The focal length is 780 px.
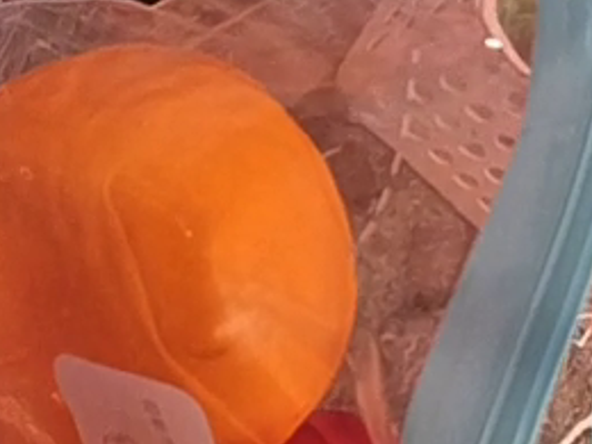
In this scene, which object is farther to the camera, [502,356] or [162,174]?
[162,174]

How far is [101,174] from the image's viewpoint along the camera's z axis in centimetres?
11.0

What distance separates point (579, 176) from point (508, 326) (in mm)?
17

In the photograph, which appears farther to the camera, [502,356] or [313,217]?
[313,217]

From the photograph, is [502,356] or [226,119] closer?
[502,356]

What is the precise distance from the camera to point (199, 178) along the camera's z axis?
0.11 m

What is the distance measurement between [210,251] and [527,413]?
0.165 feet

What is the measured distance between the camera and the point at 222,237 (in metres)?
0.11

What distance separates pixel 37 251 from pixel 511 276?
0.08m

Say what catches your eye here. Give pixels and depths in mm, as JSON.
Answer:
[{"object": "zipper", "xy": [540, 306], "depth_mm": 74}]

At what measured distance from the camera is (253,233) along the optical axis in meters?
0.11

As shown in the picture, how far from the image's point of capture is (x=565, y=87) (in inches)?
3.03

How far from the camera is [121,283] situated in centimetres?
11.2

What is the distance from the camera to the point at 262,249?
113 mm

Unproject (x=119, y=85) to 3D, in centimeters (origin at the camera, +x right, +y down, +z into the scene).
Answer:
(-2.8, -2.1, 11.9)

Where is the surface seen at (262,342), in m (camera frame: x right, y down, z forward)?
(-0.005, 0.018, 0.115)

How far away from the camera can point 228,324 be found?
11.1cm

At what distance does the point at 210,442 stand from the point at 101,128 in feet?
0.17
